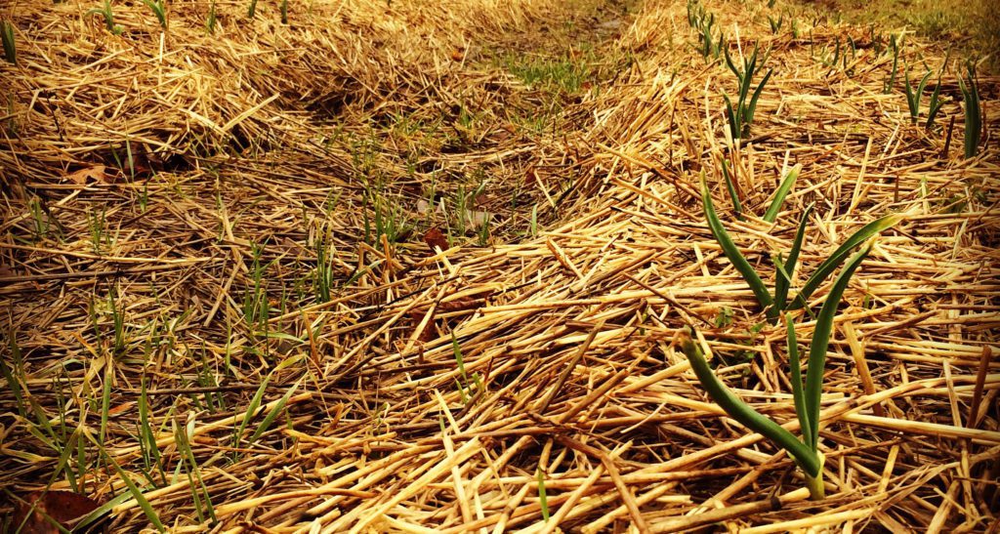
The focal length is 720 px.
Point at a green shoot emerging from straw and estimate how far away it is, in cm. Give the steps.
Position in the image: (800, 389)
Endpoints: (770, 439), (866, 247)
Size in pixels = √((866 − 770)² + (439 − 247)²) = 215 px
Actual size ≈ 12.5 cm
Distance from the camera = focal length × actual size / size in pixels = 720 × 12.5 / 215 = 41.9 cm
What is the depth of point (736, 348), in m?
0.562
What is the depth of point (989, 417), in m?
0.462
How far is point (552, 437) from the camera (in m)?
0.521
